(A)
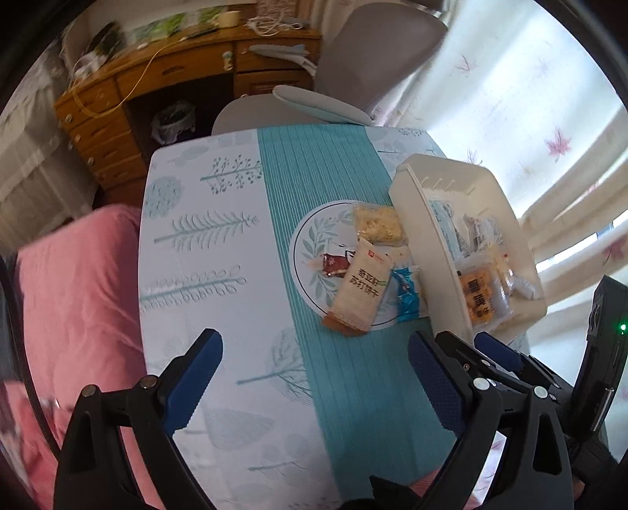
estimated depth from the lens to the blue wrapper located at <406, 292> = 314mm
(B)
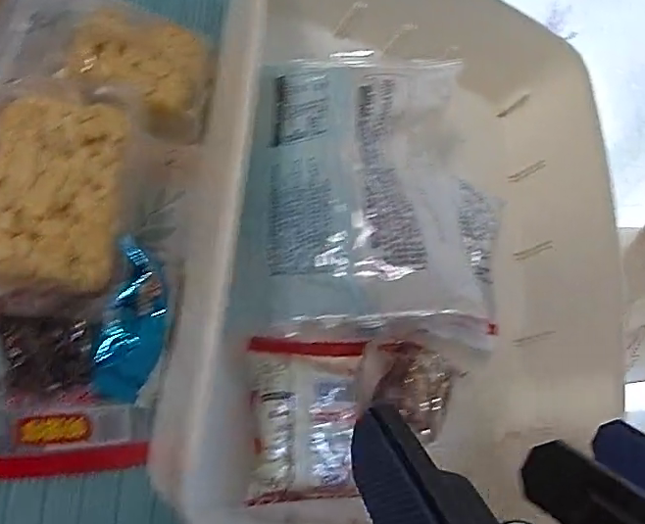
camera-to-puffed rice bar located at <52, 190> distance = 222mm
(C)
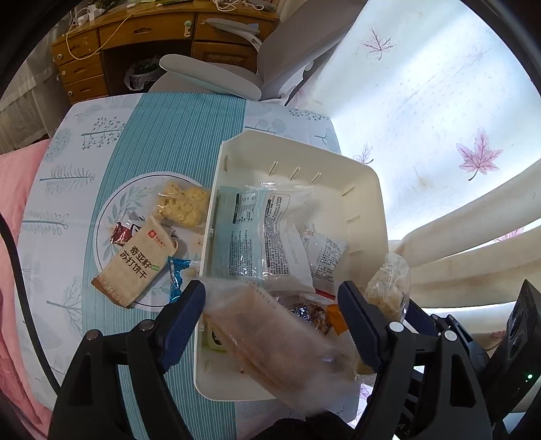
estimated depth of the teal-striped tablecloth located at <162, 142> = 302mm
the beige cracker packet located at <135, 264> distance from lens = 224mm
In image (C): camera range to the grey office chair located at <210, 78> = 319mm
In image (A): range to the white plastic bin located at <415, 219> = 327mm
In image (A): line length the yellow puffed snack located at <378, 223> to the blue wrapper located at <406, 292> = 107mm
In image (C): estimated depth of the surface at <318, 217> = 344mm
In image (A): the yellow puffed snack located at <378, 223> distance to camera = 340mm
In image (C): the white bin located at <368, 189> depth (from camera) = 318mm
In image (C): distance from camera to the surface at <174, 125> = 317mm
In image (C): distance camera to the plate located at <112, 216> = 245mm
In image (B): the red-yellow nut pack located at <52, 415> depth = 229mm
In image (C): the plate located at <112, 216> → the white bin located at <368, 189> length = 410mm
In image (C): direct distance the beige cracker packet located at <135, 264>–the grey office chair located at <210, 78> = 360mm
